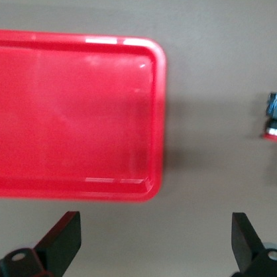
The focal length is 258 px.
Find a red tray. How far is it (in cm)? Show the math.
Position in the image: (59, 111)
Endpoints: (57, 199), (63, 34)
Apparent size = √((63 - 57)² + (199 - 34)²) = 165 px
Physical size ≈ 26.3 cm
Distance from the camera = focal length × physical size / apparent size = 258 × 26.3 / 165 = 41.1 cm
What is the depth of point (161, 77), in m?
0.389
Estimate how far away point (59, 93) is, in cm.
41.6
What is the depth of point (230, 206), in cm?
46.8
